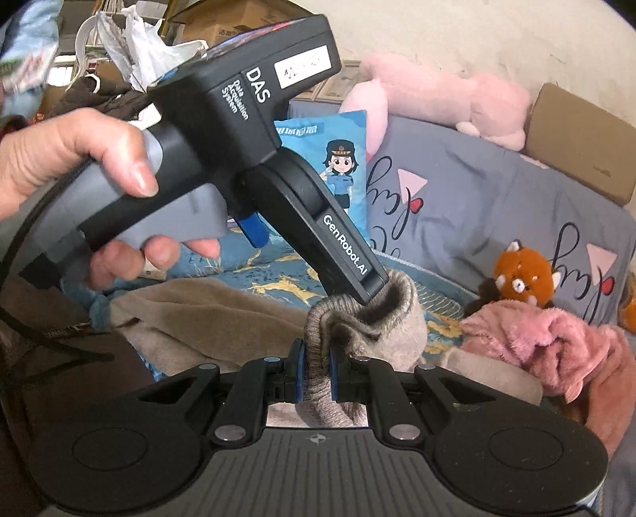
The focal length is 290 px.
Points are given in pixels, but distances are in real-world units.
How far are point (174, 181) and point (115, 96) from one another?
933mm

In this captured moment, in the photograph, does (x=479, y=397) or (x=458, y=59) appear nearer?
(x=479, y=397)

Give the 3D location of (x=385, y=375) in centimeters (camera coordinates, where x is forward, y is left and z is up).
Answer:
(8.2, -2.0, -3.1)

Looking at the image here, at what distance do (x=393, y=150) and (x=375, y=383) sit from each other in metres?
0.929

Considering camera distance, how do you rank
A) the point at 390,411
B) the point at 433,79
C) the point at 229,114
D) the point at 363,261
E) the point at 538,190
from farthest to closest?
the point at 433,79 > the point at 538,190 > the point at 363,261 > the point at 229,114 > the point at 390,411

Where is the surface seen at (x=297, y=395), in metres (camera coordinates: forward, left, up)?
(0.089, 0.007, -0.040)

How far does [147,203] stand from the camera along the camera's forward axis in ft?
0.395

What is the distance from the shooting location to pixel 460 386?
73 millimetres

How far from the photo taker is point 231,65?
0.294ft

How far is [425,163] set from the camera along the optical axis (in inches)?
31.83

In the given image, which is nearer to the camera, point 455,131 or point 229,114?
point 229,114

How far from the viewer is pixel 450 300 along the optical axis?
2.284 feet

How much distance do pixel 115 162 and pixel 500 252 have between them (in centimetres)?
81.2

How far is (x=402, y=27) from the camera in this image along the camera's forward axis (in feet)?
2.953

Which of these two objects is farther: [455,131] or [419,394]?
[455,131]

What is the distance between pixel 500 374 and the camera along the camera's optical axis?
0.357 meters

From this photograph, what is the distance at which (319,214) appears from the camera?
13.1cm

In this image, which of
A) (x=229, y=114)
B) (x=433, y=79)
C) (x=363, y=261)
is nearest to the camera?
(x=229, y=114)

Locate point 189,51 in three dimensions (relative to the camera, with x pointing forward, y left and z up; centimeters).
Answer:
(76.3, 47.7, 80.7)

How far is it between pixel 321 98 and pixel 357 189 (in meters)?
0.586

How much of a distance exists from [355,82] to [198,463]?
131.8 cm

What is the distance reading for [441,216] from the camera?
77.5cm

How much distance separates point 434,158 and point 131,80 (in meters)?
1.062
